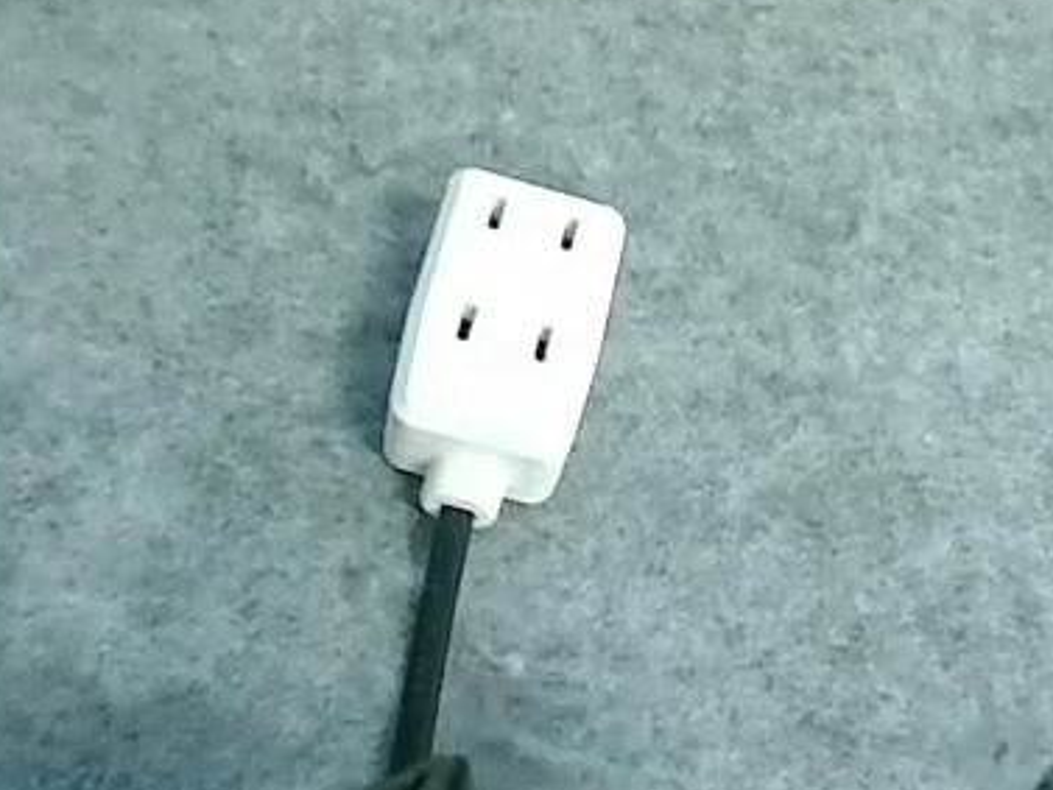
Judging by the image, how wide do you think the loose socket block is, in m? Leave out the unit.
Answer:
0.031
How far does the camera sit from the loose socket block, in m? Leave out the unit.
Answer:
0.195
